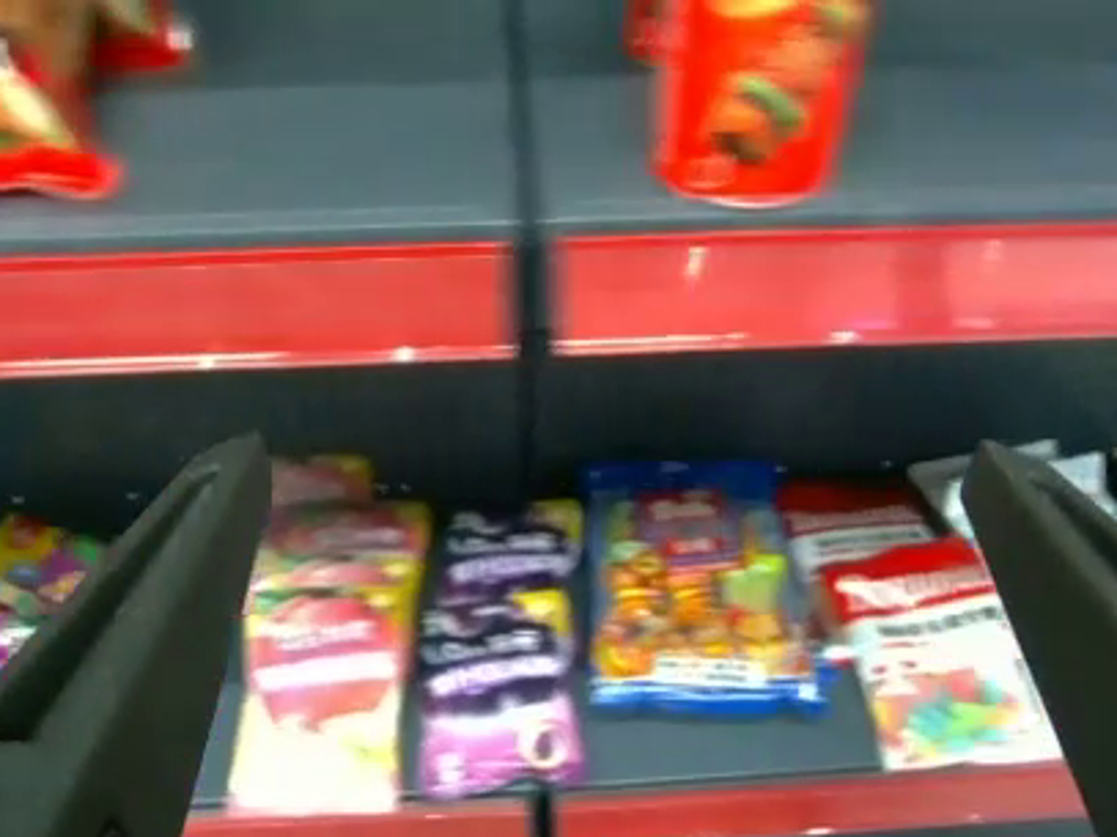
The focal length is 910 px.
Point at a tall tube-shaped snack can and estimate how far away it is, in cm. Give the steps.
Pixel: (761, 59)
Opposite edges: (657, 104), (849, 104)
Size in the image = 849 − 657 = 192 px
Real size ≈ 6.6 cm
Depth = focal length × real size ÷ size in the image = 910 × 6.6 ÷ 192 = 31.3 cm
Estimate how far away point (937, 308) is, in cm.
31.7
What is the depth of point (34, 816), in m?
0.07
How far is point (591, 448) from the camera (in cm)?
77.4
